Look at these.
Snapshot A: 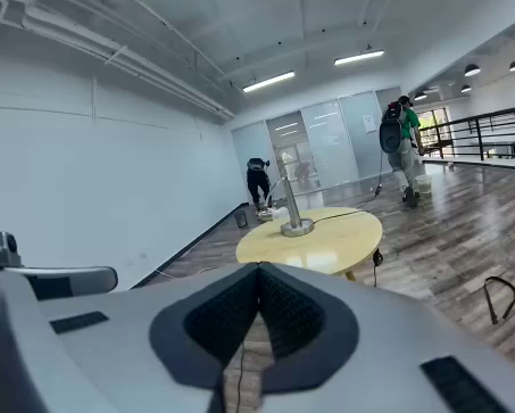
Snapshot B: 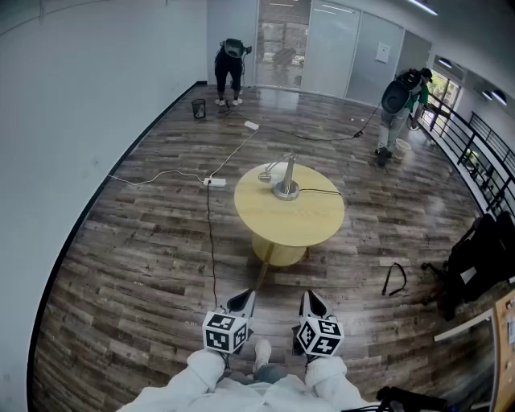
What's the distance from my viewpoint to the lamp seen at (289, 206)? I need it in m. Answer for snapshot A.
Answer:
Its depth is about 0.76 m.
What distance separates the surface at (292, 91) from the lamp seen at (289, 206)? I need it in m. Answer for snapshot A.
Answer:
About 5.03 m, straight-line.
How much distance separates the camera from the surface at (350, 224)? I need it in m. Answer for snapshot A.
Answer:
About 0.68 m from the camera.
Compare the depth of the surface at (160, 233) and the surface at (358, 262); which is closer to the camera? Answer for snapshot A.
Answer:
The surface at (358, 262), by the look of it.
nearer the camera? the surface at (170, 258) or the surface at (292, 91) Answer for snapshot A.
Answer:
the surface at (170, 258)
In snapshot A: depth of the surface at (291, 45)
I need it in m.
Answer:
Maybe 3.00 m.
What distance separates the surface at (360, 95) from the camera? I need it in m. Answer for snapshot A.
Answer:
Approximately 3.82 m.
